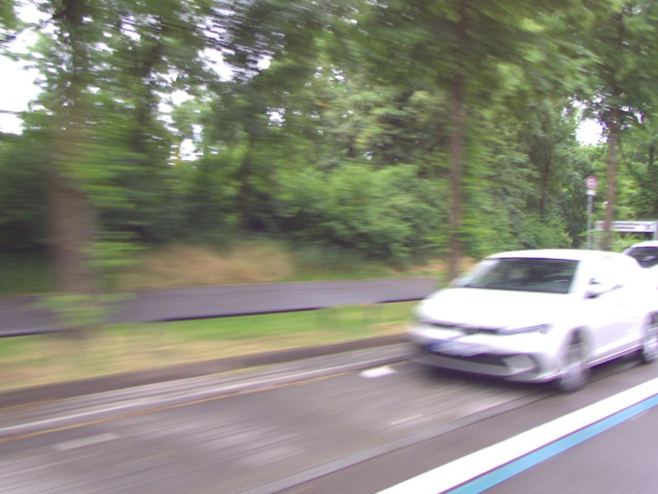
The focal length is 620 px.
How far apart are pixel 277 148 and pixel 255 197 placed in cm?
174

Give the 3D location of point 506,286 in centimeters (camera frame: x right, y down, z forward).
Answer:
(204, 44, 759)

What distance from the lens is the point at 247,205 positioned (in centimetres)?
1897

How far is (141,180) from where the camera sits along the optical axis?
626 inches

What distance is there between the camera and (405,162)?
72.7 feet

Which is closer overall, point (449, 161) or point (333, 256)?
point (449, 161)

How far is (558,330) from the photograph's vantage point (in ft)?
21.6

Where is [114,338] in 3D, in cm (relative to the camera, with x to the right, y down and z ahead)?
(-252, 103, 700)

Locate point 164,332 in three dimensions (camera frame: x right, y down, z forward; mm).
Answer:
(-2078, 1034, 7595)

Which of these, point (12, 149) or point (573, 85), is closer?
point (12, 149)

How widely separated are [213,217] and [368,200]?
526 centimetres

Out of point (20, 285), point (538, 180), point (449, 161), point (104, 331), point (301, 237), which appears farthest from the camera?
point (538, 180)

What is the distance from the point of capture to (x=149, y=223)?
563 inches

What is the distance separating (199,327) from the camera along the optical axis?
8.19 meters

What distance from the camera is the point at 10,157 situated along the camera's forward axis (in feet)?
37.2

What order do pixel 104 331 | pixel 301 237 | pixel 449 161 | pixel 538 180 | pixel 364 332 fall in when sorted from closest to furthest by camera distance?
pixel 104 331
pixel 364 332
pixel 449 161
pixel 301 237
pixel 538 180

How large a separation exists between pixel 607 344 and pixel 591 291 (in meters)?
0.61

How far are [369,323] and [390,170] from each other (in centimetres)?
1316

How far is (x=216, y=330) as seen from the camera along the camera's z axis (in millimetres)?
7937

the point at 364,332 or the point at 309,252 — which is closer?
the point at 364,332

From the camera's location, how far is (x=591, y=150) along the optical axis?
75.4 meters

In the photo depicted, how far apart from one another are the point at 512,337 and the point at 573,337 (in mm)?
743

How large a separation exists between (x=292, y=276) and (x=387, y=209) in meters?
5.42
